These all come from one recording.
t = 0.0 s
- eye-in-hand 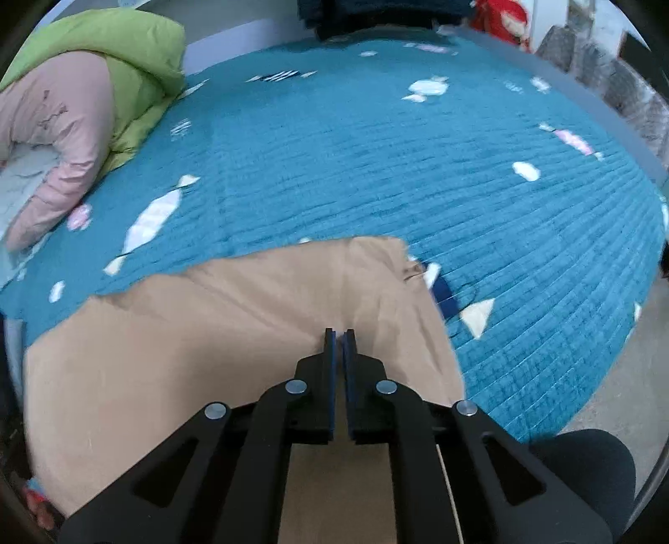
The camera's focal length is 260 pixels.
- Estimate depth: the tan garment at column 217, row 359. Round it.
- around 13 cm
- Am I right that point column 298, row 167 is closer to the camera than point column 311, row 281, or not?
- no
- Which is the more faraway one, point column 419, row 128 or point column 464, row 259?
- point column 419, row 128
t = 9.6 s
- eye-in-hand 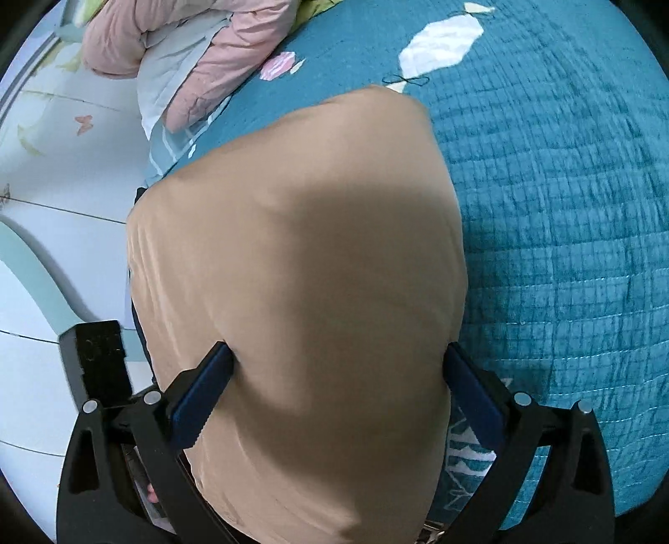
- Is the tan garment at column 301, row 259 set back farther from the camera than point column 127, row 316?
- no
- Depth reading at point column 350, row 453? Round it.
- around 9 cm
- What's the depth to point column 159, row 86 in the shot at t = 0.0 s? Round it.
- around 39 cm
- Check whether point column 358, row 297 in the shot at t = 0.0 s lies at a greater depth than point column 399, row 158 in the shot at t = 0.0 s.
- no
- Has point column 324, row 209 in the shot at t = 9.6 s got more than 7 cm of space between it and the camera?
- yes
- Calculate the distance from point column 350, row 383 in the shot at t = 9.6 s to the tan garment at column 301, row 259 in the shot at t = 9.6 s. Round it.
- around 5 cm
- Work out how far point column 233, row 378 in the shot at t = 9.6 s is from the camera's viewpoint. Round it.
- around 10 cm
